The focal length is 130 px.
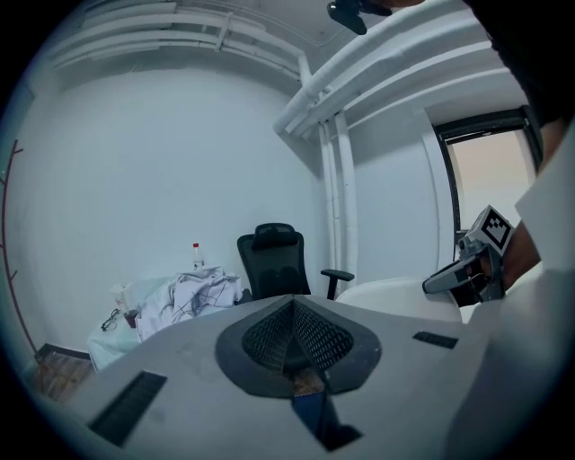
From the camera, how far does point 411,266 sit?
0.712 m

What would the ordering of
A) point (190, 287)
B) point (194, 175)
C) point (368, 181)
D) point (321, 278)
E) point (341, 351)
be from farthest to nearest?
point (321, 278)
point (368, 181)
point (194, 175)
point (190, 287)
point (341, 351)

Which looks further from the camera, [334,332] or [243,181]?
[243,181]

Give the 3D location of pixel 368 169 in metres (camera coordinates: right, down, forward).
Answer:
(0.645, -0.486, 0.938)

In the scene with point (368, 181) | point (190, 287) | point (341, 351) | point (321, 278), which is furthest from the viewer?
point (321, 278)

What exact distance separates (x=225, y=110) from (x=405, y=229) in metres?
1.639

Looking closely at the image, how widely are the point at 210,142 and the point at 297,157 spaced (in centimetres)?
79.5

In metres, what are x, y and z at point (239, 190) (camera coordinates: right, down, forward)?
(-0.354, -0.292, 0.937)

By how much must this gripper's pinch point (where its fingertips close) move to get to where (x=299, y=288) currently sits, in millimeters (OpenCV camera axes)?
(79, 388, 854)

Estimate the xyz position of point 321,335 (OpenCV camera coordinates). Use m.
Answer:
(0.018, 0.059, 0.063)

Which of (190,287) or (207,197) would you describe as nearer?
(190,287)

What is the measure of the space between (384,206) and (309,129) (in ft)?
3.302

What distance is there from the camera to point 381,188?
873mm

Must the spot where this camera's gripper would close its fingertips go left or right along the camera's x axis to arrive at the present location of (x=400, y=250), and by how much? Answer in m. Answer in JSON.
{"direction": "right", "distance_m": 0.773}

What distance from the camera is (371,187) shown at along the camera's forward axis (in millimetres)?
939

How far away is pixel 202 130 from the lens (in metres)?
0.766

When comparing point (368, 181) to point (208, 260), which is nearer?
point (208, 260)

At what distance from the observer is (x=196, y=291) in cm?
39.6

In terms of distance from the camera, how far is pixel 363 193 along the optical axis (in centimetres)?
100.6

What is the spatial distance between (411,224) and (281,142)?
49.11 inches

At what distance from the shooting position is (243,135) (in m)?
0.943

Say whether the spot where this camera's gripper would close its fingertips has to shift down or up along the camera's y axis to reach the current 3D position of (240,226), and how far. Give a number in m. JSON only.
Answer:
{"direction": "up", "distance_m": 0.076}

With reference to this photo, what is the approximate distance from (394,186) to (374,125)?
542 millimetres

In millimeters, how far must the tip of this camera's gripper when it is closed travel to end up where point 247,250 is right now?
835

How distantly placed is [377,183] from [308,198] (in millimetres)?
632

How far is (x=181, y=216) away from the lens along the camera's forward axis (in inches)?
28.64

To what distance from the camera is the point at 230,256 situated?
2.934ft
